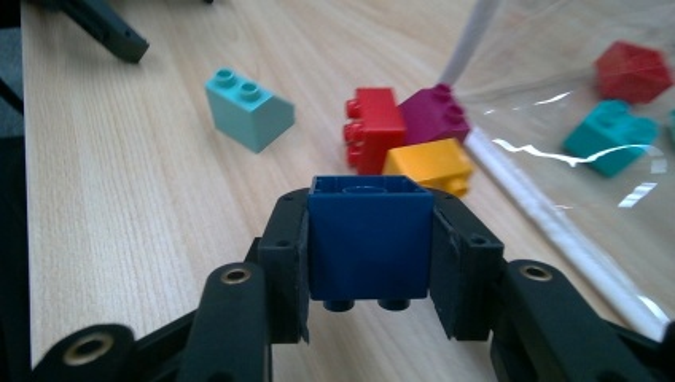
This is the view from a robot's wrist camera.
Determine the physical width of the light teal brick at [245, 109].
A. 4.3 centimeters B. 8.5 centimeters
A. 4.3 centimeters
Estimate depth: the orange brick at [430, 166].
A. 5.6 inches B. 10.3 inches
A. 5.6 inches
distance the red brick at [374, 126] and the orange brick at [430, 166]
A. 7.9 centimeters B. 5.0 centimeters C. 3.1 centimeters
C. 3.1 centimeters
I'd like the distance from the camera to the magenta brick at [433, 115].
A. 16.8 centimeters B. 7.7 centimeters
A. 16.8 centimeters
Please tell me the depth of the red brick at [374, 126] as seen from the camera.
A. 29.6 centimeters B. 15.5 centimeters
B. 15.5 centimeters
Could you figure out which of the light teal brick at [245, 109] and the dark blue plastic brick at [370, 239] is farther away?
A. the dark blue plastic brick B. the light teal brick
B. the light teal brick
